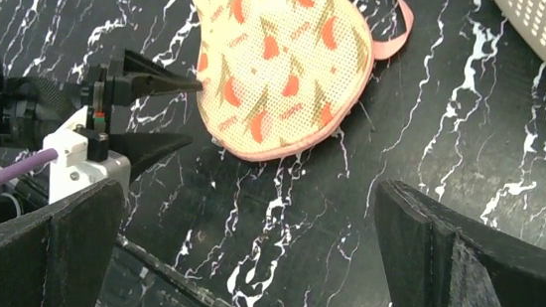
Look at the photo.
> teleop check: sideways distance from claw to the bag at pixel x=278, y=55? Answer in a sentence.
Taken left-right from the claw, the bag at pixel x=278, y=55 is located 0.8 in to the right.
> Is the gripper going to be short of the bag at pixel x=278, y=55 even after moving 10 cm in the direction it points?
Yes.
